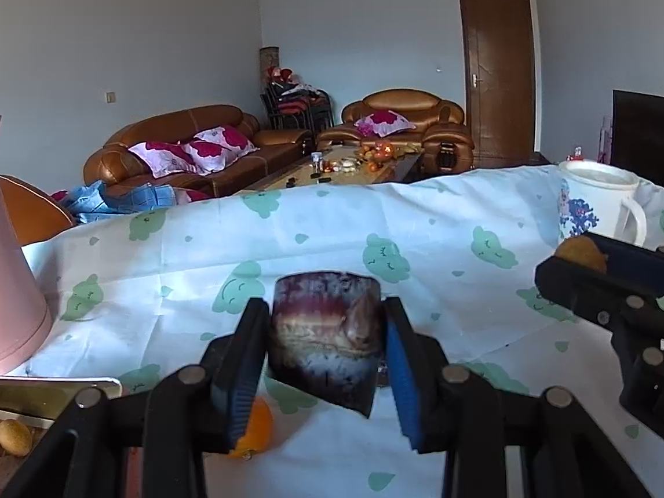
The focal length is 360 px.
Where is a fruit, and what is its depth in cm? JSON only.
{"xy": [258, 434], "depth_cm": 15.7}
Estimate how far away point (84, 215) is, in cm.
105.7
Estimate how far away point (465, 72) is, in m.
3.72
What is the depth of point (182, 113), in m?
2.91
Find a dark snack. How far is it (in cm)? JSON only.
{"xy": [325, 329], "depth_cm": 9.7}
